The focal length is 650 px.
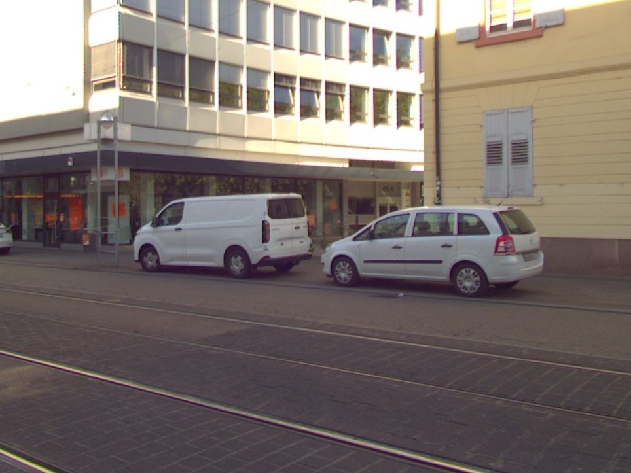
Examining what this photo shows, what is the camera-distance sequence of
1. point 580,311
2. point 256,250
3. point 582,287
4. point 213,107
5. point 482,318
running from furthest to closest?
point 213,107 > point 256,250 > point 582,287 > point 580,311 > point 482,318

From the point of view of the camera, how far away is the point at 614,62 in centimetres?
1464

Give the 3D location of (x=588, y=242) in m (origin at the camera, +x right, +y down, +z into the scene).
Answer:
(5.82, 0.10, 15.09)

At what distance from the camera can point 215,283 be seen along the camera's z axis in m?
15.4

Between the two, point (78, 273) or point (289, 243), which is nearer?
point (289, 243)

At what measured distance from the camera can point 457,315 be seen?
10.6 meters

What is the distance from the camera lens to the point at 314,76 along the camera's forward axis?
32938mm

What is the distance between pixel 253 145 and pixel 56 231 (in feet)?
31.7

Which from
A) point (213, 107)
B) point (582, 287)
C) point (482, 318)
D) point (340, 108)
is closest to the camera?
point (482, 318)

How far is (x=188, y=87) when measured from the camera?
26986mm

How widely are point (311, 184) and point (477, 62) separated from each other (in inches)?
714

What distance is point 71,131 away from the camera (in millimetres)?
25258

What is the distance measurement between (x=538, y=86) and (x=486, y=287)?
19.3ft

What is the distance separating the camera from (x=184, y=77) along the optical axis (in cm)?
2695

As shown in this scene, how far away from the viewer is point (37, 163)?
946 inches

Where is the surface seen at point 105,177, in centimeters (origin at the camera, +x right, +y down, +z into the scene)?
(-752, -203, 2260)

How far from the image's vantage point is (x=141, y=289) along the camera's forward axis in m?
13.6

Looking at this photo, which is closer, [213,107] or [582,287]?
[582,287]

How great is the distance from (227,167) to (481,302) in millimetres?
16896

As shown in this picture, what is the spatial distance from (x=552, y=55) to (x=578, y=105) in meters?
1.27

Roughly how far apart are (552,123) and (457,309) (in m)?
6.37

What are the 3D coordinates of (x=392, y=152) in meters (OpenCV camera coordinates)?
(4.13, -4.52, 36.79)

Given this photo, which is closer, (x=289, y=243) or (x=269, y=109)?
(x=289, y=243)
